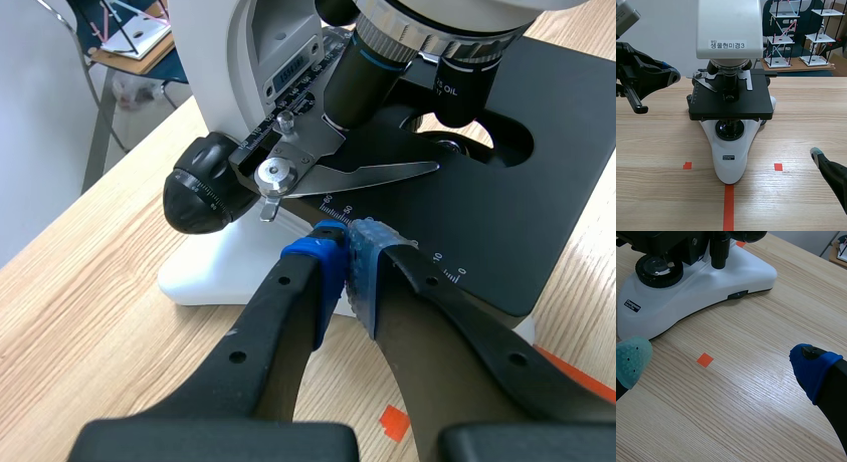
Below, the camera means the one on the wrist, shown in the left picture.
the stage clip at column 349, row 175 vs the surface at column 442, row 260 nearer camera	The surface at column 442, row 260.
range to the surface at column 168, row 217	9.5 inches.
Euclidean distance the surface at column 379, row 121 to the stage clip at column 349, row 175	1.3 inches.
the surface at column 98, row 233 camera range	16.2 inches.
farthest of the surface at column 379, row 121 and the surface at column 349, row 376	The surface at column 349, row 376.
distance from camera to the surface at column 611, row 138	6.2 inches.
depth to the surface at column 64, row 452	12.0 inches.
